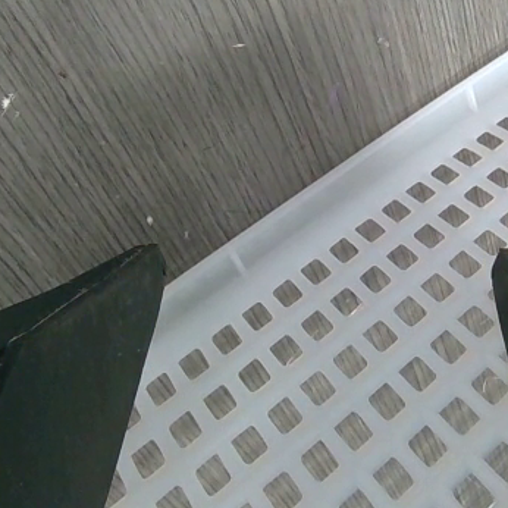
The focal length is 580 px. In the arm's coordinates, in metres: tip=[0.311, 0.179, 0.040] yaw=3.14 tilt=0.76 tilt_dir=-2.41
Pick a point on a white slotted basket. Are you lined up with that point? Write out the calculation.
White slotted basket: pixel (339, 309)
Spot straight below the gripper: (270, 221)
Offset right in the image: about 0.004 m
Offset up in the image: about -0.017 m
Image right, in the arm's axes = (cos(yaw), sin(yaw)) = (cos(3.14), sin(3.14)) = (-1.000, 0.002)
Image up, in the arm's axes = (-sin(yaw), cos(yaw)) = (-0.002, -1.000)
Move = offset right * image right + offset up * image up = 0.004 * (-1.000, 0.002) + (-0.017) * (-0.002, -1.000) = (-0.004, 0.017) m
Target = tip + move = (0.311, 0.179) + (-0.004, 0.017) = (0.307, 0.196) m
Length of the move = sqrt((-0.004)^2 + 0.017^2) = 0.017 m
Lined up (within 0.02 m)? 0.017 < 0.02, so yes
